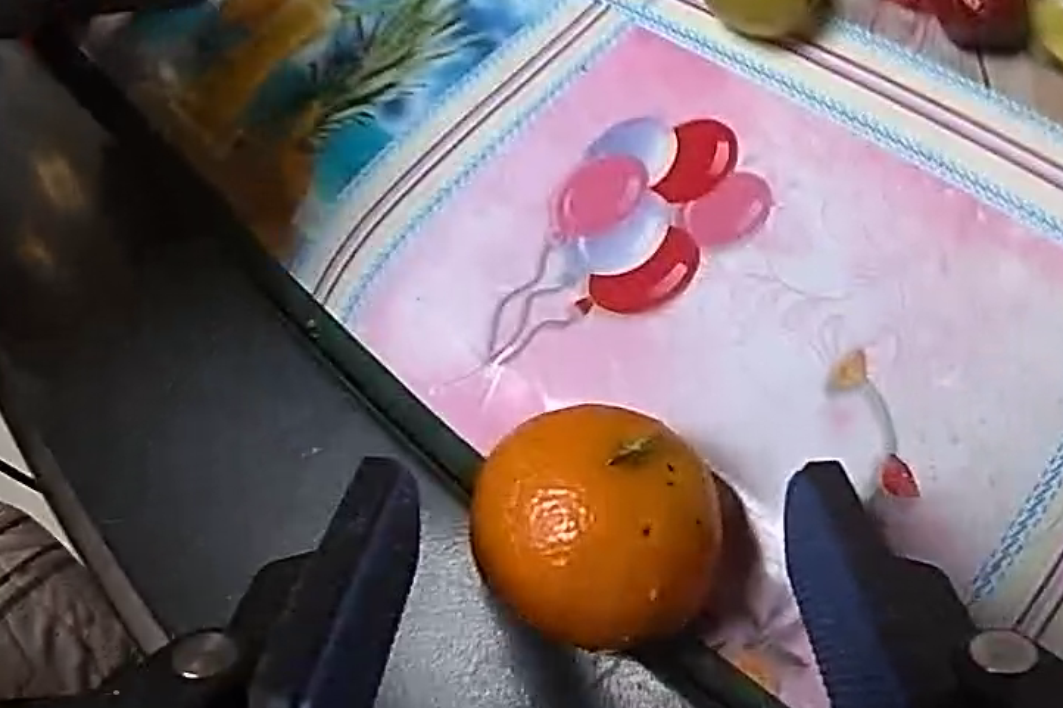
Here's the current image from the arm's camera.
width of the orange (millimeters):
36
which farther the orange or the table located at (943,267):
table
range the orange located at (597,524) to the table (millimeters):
81
